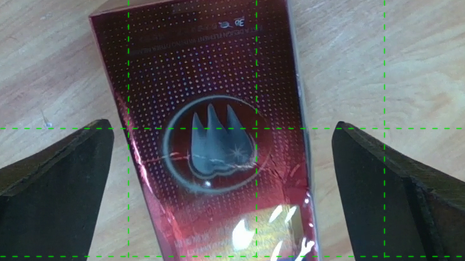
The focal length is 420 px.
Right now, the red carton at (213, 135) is 21 millimeters from the gripper tips.
